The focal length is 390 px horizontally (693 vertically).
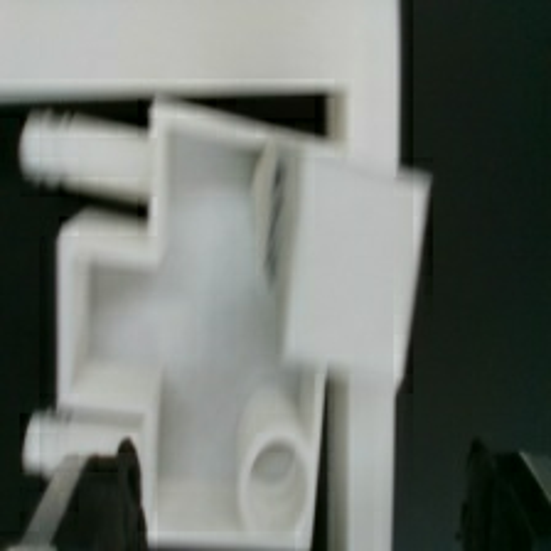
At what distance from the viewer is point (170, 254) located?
17.1cm

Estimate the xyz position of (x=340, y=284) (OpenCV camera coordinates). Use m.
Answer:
(0.014, 0.002, 0.092)

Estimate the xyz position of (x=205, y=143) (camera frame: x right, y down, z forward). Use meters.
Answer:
(-0.032, -0.031, 0.168)

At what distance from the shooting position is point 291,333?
9.2 centimetres

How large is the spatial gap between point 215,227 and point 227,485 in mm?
68

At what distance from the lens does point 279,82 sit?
0.471 feet

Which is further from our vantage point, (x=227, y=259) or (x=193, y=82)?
(x=227, y=259)

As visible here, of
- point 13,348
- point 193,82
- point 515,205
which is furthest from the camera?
point 515,205

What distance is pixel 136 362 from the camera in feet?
0.573

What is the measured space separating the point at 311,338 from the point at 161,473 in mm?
118

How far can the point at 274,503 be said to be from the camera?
0.568 feet

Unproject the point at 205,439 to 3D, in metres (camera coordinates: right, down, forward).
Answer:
(-0.035, 0.045, 0.184)

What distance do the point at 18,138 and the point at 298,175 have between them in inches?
5.06

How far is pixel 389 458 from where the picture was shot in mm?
173

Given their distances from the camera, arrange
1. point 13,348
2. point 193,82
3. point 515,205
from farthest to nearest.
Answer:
1. point 515,205
2. point 13,348
3. point 193,82

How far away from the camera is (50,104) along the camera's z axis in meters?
0.153

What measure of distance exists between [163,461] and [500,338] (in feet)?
0.568

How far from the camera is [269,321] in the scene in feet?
0.597

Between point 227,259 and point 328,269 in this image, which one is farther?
point 227,259

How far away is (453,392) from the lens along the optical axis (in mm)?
203

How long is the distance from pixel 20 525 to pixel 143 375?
0.070m

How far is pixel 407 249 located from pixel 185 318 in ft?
0.365

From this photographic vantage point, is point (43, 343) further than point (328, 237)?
Yes
